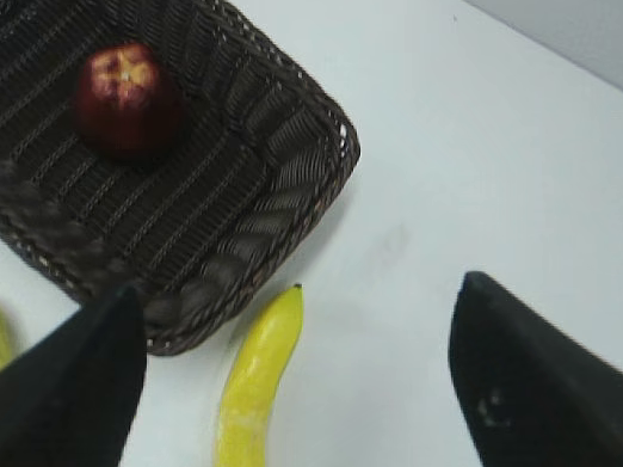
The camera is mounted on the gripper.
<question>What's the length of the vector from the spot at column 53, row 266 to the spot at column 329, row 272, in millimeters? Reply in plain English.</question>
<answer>The 3D distance between the spot at column 53, row 266 and the spot at column 329, row 272 comes to 190mm.</answer>
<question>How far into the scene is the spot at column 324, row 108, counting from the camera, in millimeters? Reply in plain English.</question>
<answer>The estimated depth of the spot at column 324, row 108 from the camera is 357mm.</answer>
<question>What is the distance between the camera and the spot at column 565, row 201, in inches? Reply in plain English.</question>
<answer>In this image, the depth of the spot at column 565, row 201 is roughly 19.1in.</answer>
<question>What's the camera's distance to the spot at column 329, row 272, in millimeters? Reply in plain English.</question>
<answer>From the viewpoint of this photo, the spot at column 329, row 272 is 436mm away.</answer>
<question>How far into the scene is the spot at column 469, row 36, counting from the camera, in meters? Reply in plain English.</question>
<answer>From the viewpoint of this photo, the spot at column 469, row 36 is 0.487m away.</answer>
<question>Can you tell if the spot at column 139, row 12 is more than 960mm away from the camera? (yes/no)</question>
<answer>No.</answer>
